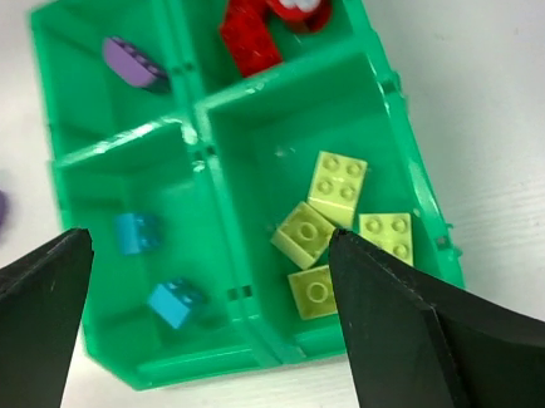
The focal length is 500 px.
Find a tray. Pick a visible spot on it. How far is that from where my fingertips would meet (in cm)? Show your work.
Where the fingertips would meet: at (208, 240), depth ≈ 14.9 cm
Tray: at (187, 364), depth ≈ 34.2 cm
Ahead = object depth − fingertip depth = 34.2 − 14.9 = 19.3 cm
Right of the fingertips ≈ -1.4 cm
Down from the fingertips ≈ 11.4 cm
Straight-line distance = √(ahead² + right² + down²) = √(19.3² + (-1.4)² + 11.4²) = 22.5 cm
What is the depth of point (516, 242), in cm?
30.8
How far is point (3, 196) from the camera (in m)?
0.487
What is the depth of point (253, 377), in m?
0.365
